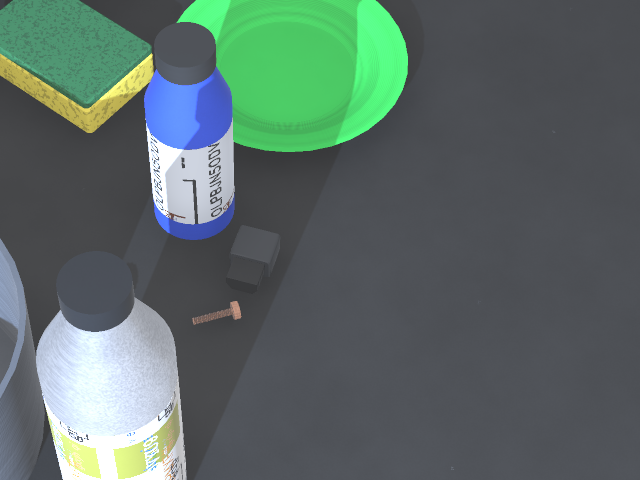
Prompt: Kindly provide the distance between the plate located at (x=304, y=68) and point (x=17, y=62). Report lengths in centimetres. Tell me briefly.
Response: Estimated: 16.8 cm.

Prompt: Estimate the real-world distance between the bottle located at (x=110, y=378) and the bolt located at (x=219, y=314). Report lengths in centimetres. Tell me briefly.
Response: Just about 18.6 cm.

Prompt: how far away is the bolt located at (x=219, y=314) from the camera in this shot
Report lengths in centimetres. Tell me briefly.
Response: About 79.8 cm from the camera.

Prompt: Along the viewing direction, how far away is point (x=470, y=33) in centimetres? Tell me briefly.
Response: Approximately 92.8 cm.

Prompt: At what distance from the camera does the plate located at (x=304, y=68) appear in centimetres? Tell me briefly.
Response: Somewhere near 90.1 cm.

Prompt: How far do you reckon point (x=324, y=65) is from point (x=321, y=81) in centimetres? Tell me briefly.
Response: 1.3 cm

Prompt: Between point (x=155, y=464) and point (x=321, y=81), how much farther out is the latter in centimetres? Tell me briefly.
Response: I'd say 22.0 cm.

